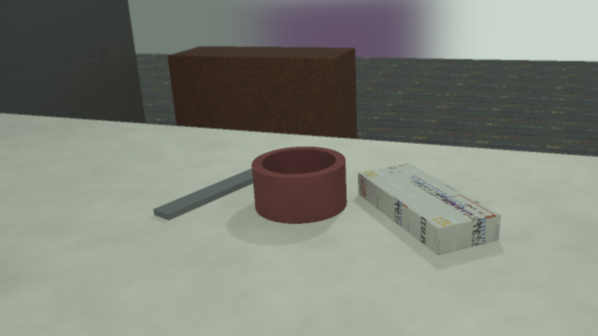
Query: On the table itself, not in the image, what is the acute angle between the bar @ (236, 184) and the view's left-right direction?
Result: 50°
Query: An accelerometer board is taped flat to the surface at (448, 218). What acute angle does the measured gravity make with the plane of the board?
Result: 90°
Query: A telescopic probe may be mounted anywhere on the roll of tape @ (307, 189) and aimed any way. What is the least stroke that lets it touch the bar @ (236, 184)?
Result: 4 cm
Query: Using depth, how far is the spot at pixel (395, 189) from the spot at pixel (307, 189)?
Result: 9 cm
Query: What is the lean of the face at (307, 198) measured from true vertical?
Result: 0°
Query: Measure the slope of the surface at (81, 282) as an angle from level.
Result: 0°
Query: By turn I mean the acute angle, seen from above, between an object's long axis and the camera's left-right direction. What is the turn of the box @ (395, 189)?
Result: 69°
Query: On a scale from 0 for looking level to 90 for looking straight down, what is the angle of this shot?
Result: 20°
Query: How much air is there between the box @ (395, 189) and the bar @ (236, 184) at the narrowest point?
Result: 12 cm
